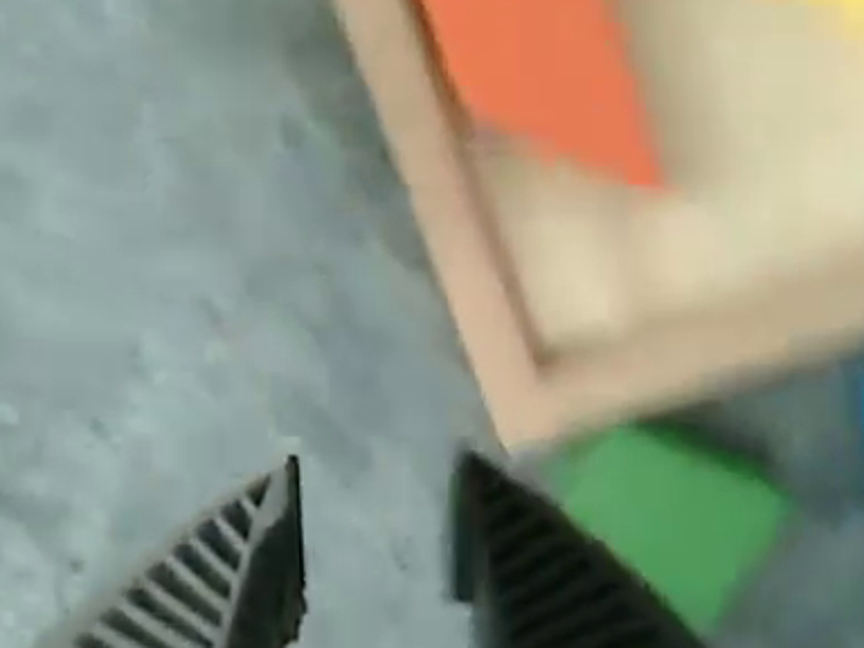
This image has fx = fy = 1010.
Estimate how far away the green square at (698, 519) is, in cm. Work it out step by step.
True size ≈ 3.8 cm
Edges: (603, 433), (751, 568)
Size in the image = √((751 - 603)² + (568 - 433)²) = 200 px
Distance = focal length × true size / size in the image = 1010 × 3.8 / 200 = 19.2 cm
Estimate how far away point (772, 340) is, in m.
0.173
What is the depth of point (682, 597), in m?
0.187
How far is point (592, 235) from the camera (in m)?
0.173
